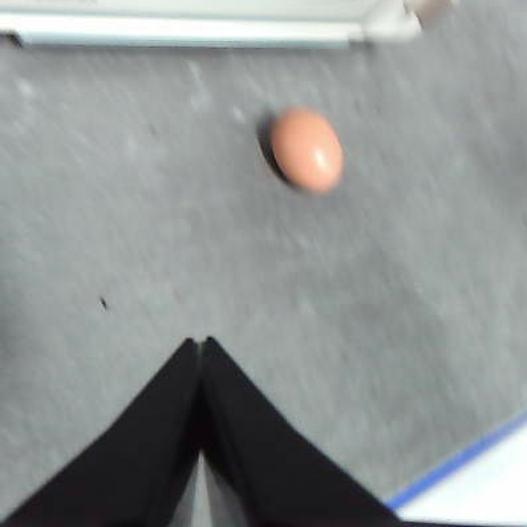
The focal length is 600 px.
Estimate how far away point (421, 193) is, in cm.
48.3
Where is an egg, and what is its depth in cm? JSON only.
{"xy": [304, 141], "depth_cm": 41.1}
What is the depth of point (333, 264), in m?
0.407
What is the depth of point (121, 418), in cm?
9.0
